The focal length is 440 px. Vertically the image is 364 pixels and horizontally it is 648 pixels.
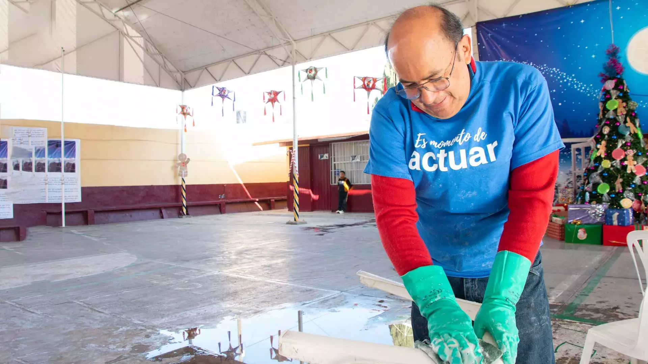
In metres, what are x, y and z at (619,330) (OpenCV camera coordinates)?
(1.27, 0.64, 1.89)

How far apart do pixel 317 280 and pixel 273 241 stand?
3.27m

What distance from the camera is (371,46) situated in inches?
421

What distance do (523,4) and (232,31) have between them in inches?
291

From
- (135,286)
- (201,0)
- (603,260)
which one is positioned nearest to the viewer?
(135,286)

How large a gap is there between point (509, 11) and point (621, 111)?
3.09 meters

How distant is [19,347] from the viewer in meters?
2.78

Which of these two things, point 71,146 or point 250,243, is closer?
point 250,243

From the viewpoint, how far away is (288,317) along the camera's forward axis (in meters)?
3.27

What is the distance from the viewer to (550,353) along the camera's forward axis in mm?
1359

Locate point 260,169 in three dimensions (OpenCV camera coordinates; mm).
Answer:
(-2456, -473, 16953)

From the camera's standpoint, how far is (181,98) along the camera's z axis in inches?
587

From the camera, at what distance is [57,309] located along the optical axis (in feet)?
12.0

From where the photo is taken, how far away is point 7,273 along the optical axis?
517cm

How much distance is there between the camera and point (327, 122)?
16.0m

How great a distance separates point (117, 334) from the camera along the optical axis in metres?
3.01

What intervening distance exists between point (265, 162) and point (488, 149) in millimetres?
16190

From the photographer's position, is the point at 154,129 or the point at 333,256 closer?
the point at 333,256

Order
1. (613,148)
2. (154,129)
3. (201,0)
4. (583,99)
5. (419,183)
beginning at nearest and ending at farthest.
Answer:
(419,183), (613,148), (583,99), (201,0), (154,129)

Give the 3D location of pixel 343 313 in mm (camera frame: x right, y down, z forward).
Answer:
(149, 991, 3328)

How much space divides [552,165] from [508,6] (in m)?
8.72

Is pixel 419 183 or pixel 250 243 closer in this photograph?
pixel 419 183

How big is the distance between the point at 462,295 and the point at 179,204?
1389cm
